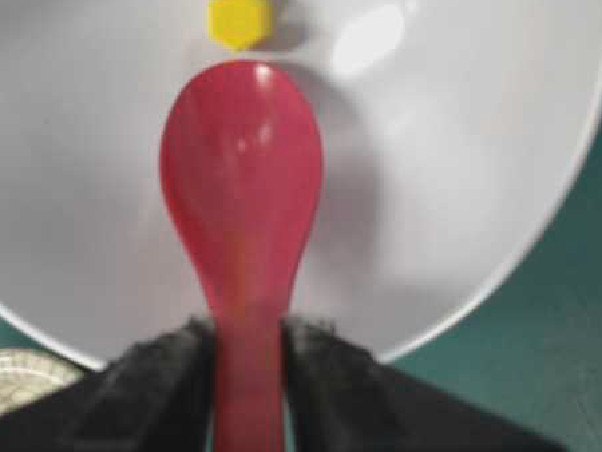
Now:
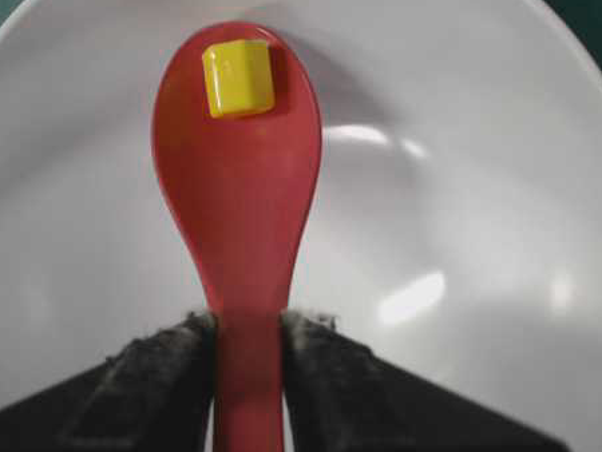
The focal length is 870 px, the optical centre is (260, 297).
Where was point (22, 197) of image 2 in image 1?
out of view
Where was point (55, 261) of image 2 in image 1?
out of view
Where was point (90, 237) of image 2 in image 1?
out of view
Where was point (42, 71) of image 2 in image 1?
out of view
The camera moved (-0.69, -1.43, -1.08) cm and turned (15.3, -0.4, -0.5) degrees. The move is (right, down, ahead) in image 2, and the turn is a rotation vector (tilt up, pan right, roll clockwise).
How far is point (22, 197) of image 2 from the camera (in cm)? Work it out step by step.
In image 1: out of view, so can't triangulate
Depth by eye: about 19.9 cm
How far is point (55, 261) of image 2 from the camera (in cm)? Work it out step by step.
In image 1: out of view, so can't triangulate
Depth by eye: about 20.9 cm
